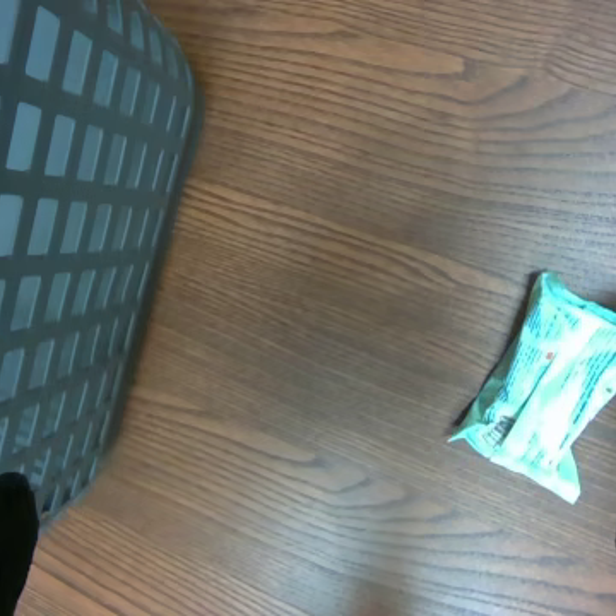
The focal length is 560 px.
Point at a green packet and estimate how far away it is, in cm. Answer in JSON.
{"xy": [579, 349], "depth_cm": 33.9}
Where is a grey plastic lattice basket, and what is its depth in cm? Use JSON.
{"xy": [4, 108], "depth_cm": 20.0}
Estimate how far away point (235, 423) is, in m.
0.417
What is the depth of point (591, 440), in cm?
35.7
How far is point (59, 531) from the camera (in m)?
0.468
